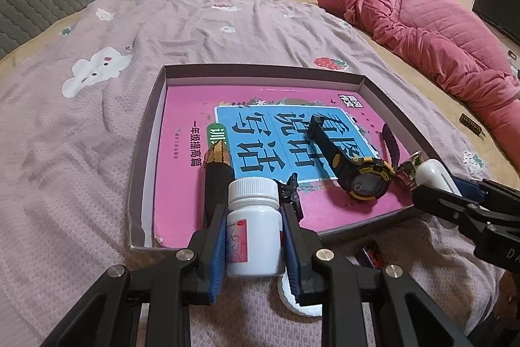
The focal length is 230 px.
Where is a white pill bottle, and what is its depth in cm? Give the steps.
Pixel: (254, 226)
Endpoints: (227, 227), (282, 226)
Size in pixels = sqrt((282 - 227)^2 + (227 - 226)^2) = 55 px
Real size ≈ 2.5 cm
Depth = focal length * real size / size in pixels = 230 * 2.5 / 55 = 10.5 cm
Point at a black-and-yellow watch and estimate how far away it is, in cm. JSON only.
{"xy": [365, 179], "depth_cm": 17.0}
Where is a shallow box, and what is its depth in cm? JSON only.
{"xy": [258, 71], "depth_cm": 29.1}
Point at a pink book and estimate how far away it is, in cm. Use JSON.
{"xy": [176, 159], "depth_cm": 19.1}
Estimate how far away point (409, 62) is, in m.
0.643
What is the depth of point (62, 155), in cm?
17.2
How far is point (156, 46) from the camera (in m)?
0.361
